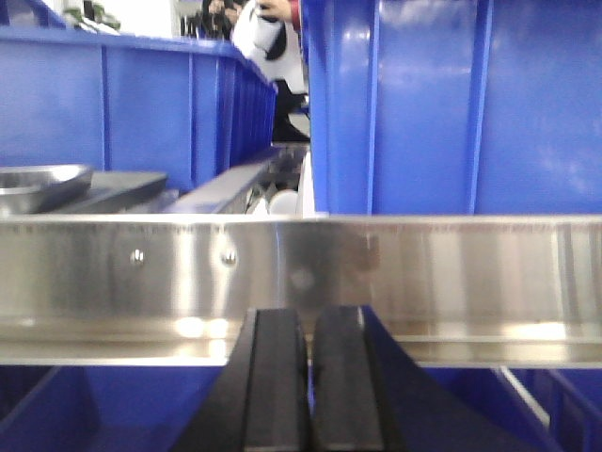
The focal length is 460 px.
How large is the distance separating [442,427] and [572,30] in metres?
0.28

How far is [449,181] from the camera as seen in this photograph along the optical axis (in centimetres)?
29.5

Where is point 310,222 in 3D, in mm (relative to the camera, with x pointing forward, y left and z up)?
(278, -5, -7)

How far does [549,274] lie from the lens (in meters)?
0.28

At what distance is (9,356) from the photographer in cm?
27.8

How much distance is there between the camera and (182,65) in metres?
0.51

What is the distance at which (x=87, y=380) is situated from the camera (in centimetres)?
86.4

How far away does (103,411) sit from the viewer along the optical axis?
2.890ft

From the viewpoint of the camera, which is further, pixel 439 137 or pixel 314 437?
pixel 439 137

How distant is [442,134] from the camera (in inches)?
11.34

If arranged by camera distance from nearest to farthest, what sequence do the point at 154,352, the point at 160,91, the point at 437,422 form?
the point at 437,422
the point at 154,352
the point at 160,91

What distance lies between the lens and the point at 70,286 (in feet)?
0.95

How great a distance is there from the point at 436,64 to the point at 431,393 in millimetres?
240

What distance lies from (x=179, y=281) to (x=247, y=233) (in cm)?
5.3

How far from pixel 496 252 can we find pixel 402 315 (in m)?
0.07

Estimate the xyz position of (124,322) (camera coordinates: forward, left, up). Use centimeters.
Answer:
(29.0, 11.0, -6.9)

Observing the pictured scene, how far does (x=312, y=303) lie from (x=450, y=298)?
0.08m

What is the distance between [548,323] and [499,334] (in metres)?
0.03

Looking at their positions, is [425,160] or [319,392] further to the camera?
[425,160]

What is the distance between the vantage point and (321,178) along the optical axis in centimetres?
32.3

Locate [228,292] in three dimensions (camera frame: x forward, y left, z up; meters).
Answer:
(0.287, 0.046, -0.051)

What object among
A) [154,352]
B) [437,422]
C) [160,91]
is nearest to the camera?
[437,422]

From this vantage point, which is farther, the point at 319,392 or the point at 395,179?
the point at 395,179
